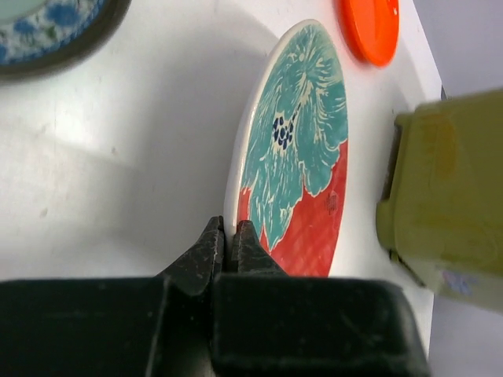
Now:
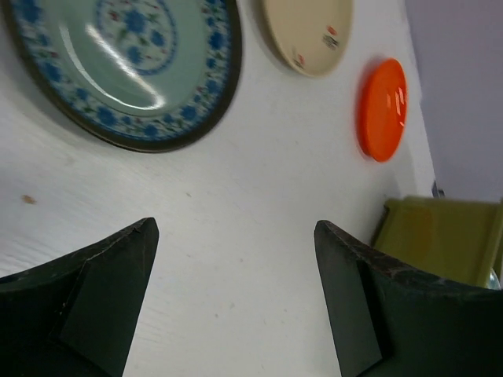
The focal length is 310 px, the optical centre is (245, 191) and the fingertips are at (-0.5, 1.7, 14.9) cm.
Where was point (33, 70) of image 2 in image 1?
out of view
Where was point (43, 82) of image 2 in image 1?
out of view
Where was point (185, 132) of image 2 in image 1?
[61, 46]
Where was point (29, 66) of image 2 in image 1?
out of view
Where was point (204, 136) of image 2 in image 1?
[99, 45]
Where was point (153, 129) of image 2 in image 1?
out of view
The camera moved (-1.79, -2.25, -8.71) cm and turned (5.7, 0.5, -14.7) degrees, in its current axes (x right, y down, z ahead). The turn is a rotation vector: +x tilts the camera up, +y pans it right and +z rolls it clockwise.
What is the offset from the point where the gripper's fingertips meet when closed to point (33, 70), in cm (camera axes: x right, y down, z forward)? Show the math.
Same point in image 1: out of view, so can't triangulate
Estimated depth ≈ 14.8 cm
Right of the camera ≈ -10.3 cm
Down from the camera ≈ -5.9 cm
Offset = (right, down, depth) - fingertips = (-10.3, -5.9, 14.8) - (-0.5, 1.7, 14.9) = (-9.8, -7.6, -0.1) cm
If I closed now, would that point be between the fingertips? no
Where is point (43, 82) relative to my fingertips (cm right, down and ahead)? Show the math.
Same point in image 1: out of view, so can't triangulate
Estimated depth ≈ 15.2 cm
Right of the camera ≈ -10.1 cm
Down from the camera ≈ -5.5 cm
Offset = (right, down, depth) - fingertips = (-10.1, -5.5, 15.2) - (-0.5, 1.7, 14.9) = (-9.6, -7.2, 0.3) cm
If I closed now, would that point be between the fingertips? no
